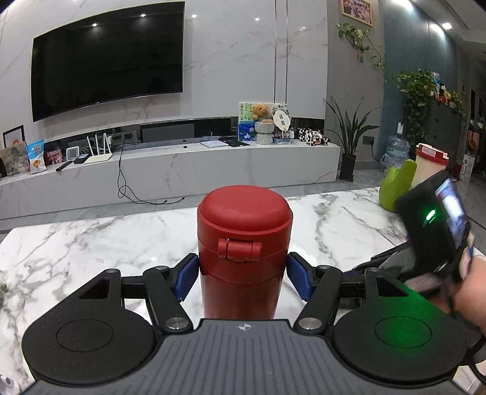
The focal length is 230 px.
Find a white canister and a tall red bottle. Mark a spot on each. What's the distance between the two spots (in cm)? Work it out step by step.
White canister: pixel (431, 159), depth ≈ 35.3 cm
Tall red bottle: pixel (243, 222), depth ≈ 11.3 cm
Offset across the image ≈ 41.1 cm
Depth offset = 35.3 - 11.3 = 24.0 cm
Distance = √(offset across the image² + depth offset²) = √(41.1² + 24.0²) = 47.6 cm
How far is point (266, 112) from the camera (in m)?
1.521
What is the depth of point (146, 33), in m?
1.064
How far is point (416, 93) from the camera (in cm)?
167.6
